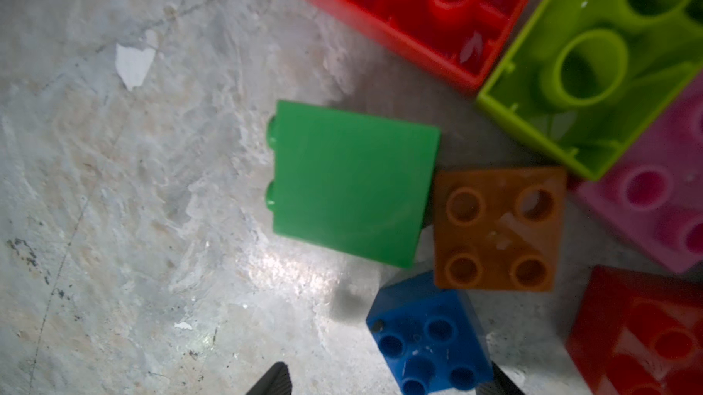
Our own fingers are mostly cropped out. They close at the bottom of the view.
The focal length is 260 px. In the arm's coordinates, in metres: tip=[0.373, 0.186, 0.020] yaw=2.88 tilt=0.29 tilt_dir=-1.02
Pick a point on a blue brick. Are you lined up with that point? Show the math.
Blue brick: pixel (423, 323)
Spot straight below the gripper: (387, 345)
Offset right in the picture ≈ 0.014 m
Offset up in the picture ≈ 0.028 m
Picture right, in the arm's axes = (cos(yaw), sin(yaw)) = (cos(2.88), sin(2.88)) = (-0.966, 0.259)
Picture up, in the arm's axes = (-sin(yaw), cos(yaw)) = (-0.259, -0.966)
Move = offset right · picture right + offset up · picture up = 0.014 · (-0.966, 0.259) + 0.028 · (-0.259, -0.966) = (-0.021, -0.023) m
Target = tip + move = (0.373, 0.186) + (-0.021, -0.023) = (0.352, 0.163) m
Distance to move = √((-0.021)² + (-0.023)²) = 0.031 m
Lined up (within 0.02 m)? 0.031 ≥ 0.02, so no
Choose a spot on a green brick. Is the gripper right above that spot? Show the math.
Green brick: pixel (346, 196)
Spot straight below the gripper: (387, 345)
Offset right in the picture ≈ -0.006 m
Offset up in the picture ≈ 0.065 m
Picture right, in the arm's axes = (cos(yaw), sin(yaw)) = (cos(2.88), sin(2.88)) = (-0.966, 0.259)
Picture up, in the arm's axes = (-sin(yaw), cos(yaw)) = (-0.259, -0.966)
Move = offset right · picture right + offset up · picture up = -0.006 · (-0.966, 0.259) + 0.065 · (-0.259, -0.966) = (-0.011, -0.064) m
Target = tip + move = (0.373, 0.186) + (-0.011, -0.064) = (0.362, 0.122) m
Distance to move = √((-0.011)² + (-0.064)²) = 0.065 m
Lined up (within 0.02 m)? 0.065 ≥ 0.02, so no
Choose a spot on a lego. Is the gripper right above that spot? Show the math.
Lego: pixel (654, 338)
Spot straight below the gripper: (387, 345)
Offset right in the picture ≈ 0.072 m
Offset up in the picture ≈ 0.033 m
Picture right, in the arm's axes = (cos(yaw), sin(yaw)) = (cos(2.88), sin(2.88)) = (-0.966, 0.259)
Picture up, in the arm's axes = (-sin(yaw), cos(yaw)) = (-0.259, -0.966)
Move = offset right · picture right + offset up · picture up = 0.072 · (-0.966, 0.259) + 0.033 · (-0.259, -0.966) = (-0.078, -0.013) m
Target = tip + move = (0.373, 0.186) + (-0.078, -0.013) = (0.295, 0.173) m
Distance to move = √((-0.078)² + (-0.013)²) = 0.079 m
Lined up (within 0.02 m)? 0.079 ≥ 0.02, so no
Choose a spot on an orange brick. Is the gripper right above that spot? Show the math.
Orange brick: pixel (498, 209)
Spot straight below the gripper: (387, 345)
Offset right in the picture ≈ 0.031 m
Offset up in the picture ≈ 0.061 m
Picture right, in the arm's axes = (cos(yaw), sin(yaw)) = (cos(2.88), sin(2.88)) = (-0.966, 0.259)
Picture up, in the arm's axes = (-sin(yaw), cos(yaw)) = (-0.259, -0.966)
Move = offset right · picture right + offset up · picture up = 0.031 · (-0.966, 0.259) + 0.061 · (-0.259, -0.966) = (-0.046, -0.051) m
Target = tip + move = (0.373, 0.186) + (-0.046, -0.051) = (0.327, 0.135) m
Distance to move = √((-0.046)² + (-0.051)²) = 0.069 m
Lined up (within 0.02 m)? 0.069 ≥ 0.02, so no
